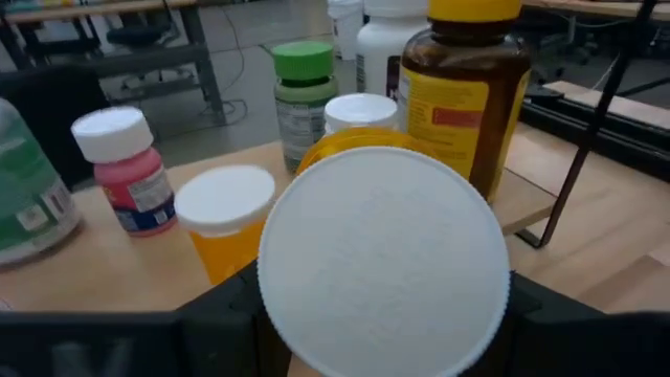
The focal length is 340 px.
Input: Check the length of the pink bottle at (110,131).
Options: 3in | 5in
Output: 3in
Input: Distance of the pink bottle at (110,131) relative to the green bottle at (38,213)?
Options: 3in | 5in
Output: 3in
